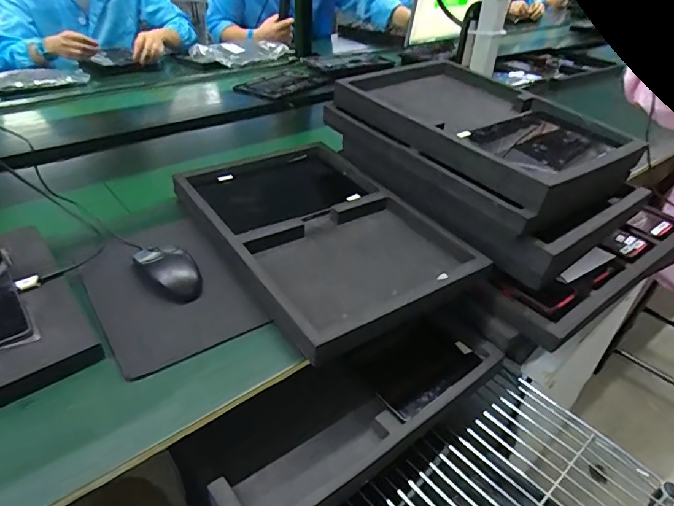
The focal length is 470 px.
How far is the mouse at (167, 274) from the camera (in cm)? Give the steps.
Endpoints: (141, 249), (198, 297)
Real size ≈ 9.6 cm
Size in pixels = √((198 - 141)² + (297 - 249)²) = 75 px
Depth = focal length × real size / size in pixels = 470 × 9.6 / 75 = 60.2 cm
